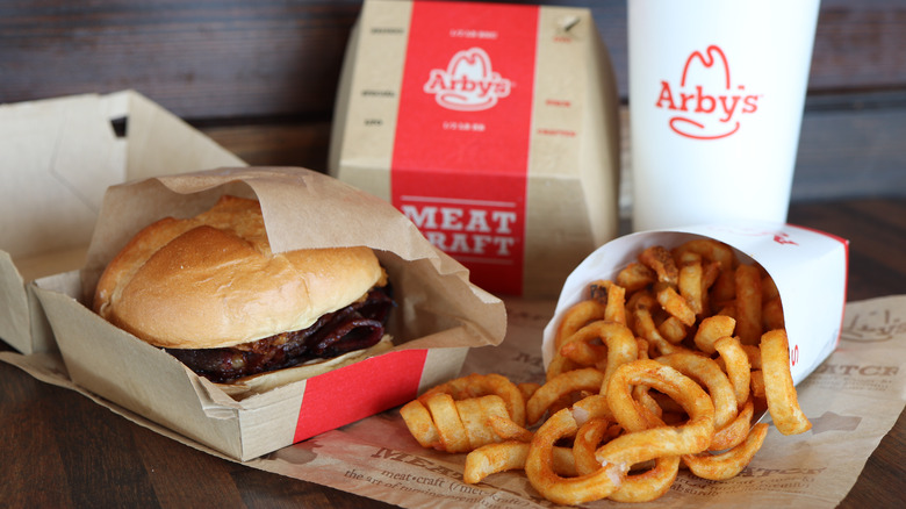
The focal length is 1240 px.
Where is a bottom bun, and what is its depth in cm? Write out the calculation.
Location: (300, 372)
Edge pixels: (223, 391), (393, 344)
Size in the image = √((393 − 223)² + (391 − 344)²) = 176 px
True size ≈ 6.5 cm
Distance from the camera = focal length × true size ÷ size in the image = 1240 × 6.5 ÷ 176 = 45.8 cm
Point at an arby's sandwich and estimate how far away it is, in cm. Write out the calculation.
Location: (242, 295)
Edge pixels: (100, 279), (388, 312)
Size in the image = √((388 − 100)² + (312 − 279)²) = 290 px
True size ≈ 10.8 cm
Distance from the camera = focal length × true size ÷ size in the image = 1240 × 10.8 ÷ 290 = 46.2 cm
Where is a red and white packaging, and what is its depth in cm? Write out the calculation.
Location: (759, 243)
Edge pixels: (577, 266), (845, 287)
Size in the image = √((845 − 577)² + (287 − 266)²) = 269 px
True size ≈ 10.5 cm
Distance from the camera = focal length × true size ÷ size in the image = 1240 × 10.5 ÷ 269 = 48.4 cm
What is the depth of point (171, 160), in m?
0.605
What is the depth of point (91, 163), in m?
0.610
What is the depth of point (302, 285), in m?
0.458
